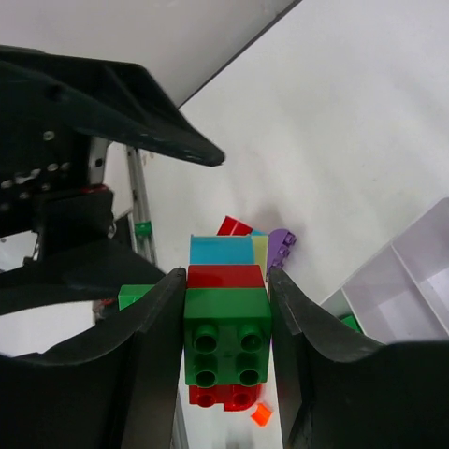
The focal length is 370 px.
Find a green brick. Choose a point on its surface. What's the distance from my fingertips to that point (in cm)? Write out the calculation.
Where the fingertips would meet: pixel (229, 275), depth ≈ 14.9 cm
Green brick: pixel (226, 320), depth ≈ 12.6 cm
Ahead = object depth - fingertip depth = 12.6 - 14.9 = -2.3 cm
Right of the fingertips ≈ 0.0 cm
Down from the fingertips ≈ 1.2 cm
Distance = √(ahead² + right² + down²) = √((-2.3)² + 0.0² + 1.2²) = 2.6 cm
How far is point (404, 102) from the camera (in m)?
0.403
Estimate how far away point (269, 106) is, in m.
0.527
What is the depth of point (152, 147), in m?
0.179
